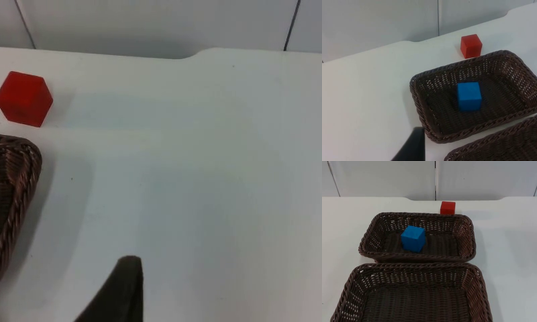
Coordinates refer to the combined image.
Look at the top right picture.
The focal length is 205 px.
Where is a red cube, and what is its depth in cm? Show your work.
Location: (471, 46)
Endpoints: (460, 48), (482, 44)
Apparent size = sqrt((482 - 460)^2 + (48 - 44)^2) = 22 px
Real size ≈ 6.8 cm
Distance = focal length * real size / apparent size = 205 * 6.8 / 22 = 63.4 cm
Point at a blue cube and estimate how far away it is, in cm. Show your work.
Location: (469, 96)
Endpoints: (469, 82), (470, 111)
Apparent size = sqrt((470 - 469)^2 + (111 - 82)^2) = 29 px
Real size ≈ 7.2 cm
Distance = focal length * real size / apparent size = 205 * 7.2 / 29 = 50.9 cm
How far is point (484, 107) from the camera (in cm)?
51.0
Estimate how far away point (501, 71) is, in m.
0.565
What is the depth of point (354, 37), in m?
0.632
